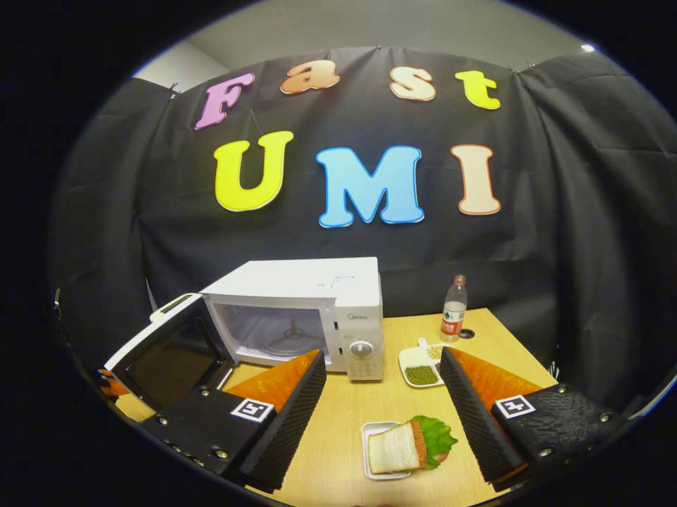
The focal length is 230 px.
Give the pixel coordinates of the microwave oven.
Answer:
(293,310)

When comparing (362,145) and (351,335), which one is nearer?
(351,335)

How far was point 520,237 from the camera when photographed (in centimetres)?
61.3

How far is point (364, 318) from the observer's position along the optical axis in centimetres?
37.3

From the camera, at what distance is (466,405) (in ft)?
0.23

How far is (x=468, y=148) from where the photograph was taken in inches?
23.74

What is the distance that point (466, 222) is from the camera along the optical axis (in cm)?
64.9

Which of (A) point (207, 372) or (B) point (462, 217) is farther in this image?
(B) point (462, 217)

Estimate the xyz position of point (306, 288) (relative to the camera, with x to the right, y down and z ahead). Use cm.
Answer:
(-6.7, 8.0, 45.4)

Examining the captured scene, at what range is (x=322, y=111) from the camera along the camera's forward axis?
630 mm

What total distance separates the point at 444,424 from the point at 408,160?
0.79 meters

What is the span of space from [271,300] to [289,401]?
1.157 feet

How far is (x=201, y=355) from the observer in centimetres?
39.6

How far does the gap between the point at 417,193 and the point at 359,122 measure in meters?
0.34

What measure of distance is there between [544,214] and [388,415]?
2.907 feet

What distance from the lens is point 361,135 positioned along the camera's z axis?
63.7 cm

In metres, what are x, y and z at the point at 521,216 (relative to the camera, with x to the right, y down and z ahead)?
(0.646, -0.161, 0.601)

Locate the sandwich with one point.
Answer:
[407, 446]
